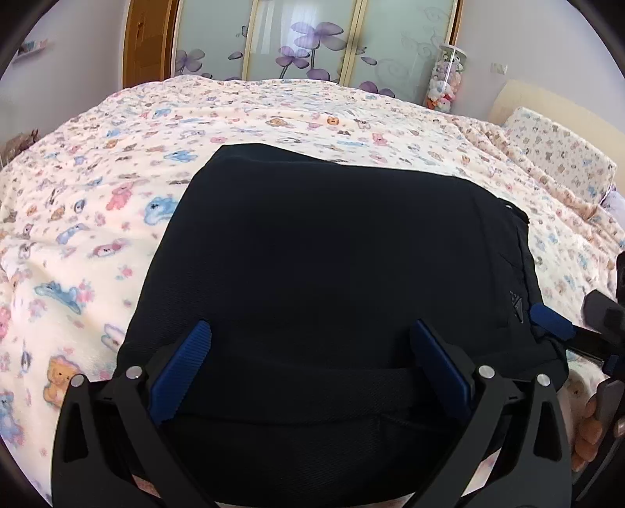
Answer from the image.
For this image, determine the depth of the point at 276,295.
109 mm.

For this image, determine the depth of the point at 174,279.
108 mm.

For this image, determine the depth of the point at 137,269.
128 mm.

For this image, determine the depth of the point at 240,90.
695 mm.

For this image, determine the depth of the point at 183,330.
95 mm.

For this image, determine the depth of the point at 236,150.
195 mm.

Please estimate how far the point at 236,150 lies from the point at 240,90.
737 mm.

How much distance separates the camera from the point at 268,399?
80 mm.

